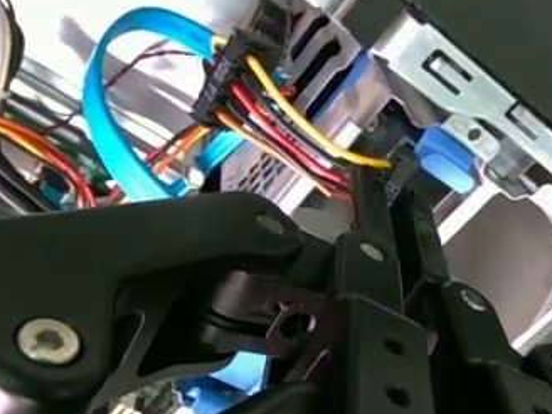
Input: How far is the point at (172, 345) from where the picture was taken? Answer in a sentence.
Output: The z-distance from the camera to the point at (172, 345) is 108mm.
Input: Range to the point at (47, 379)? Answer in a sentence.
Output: The distance between the lens and the point at (47, 379) is 67mm.
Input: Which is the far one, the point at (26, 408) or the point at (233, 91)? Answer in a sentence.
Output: Between the point at (233, 91) and the point at (26, 408), the one that lies farther from the camera is the point at (233, 91).
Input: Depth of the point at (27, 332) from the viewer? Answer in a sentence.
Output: The distance from the camera to the point at (27, 332) is 71mm.
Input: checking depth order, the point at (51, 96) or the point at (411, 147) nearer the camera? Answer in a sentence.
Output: Comparing the point at (51, 96) with the point at (411, 147), the nearer to the camera is the point at (411, 147).
